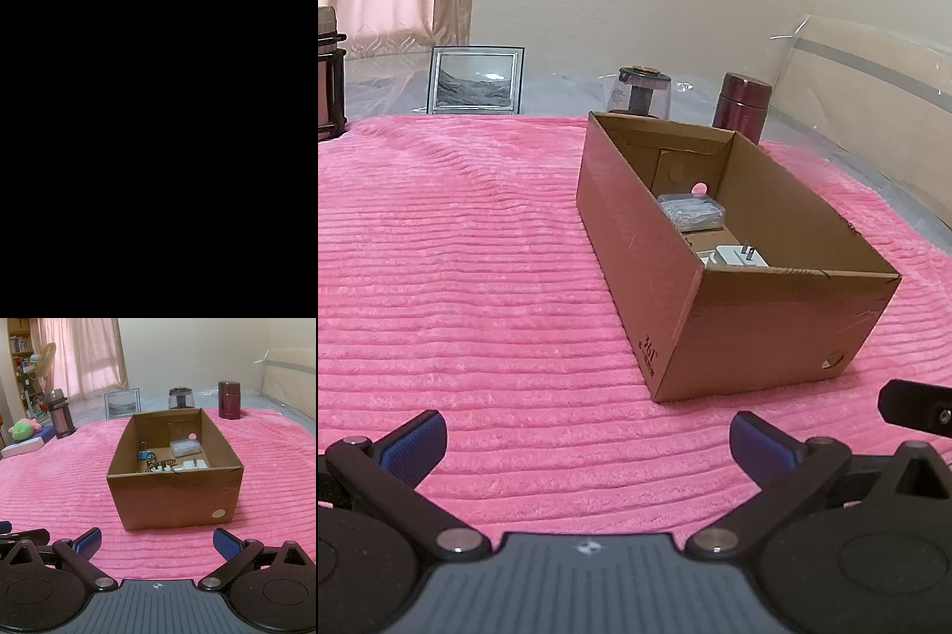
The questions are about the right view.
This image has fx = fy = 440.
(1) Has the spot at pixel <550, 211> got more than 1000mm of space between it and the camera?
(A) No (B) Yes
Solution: A
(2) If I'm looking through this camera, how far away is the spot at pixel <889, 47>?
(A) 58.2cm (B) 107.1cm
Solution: B
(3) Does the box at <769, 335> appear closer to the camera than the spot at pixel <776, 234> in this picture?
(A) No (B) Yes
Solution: B
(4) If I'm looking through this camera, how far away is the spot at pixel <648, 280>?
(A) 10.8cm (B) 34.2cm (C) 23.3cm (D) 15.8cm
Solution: B
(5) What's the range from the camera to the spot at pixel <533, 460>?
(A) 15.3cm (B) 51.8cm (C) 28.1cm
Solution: C
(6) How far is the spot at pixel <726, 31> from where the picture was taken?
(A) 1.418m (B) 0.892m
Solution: A
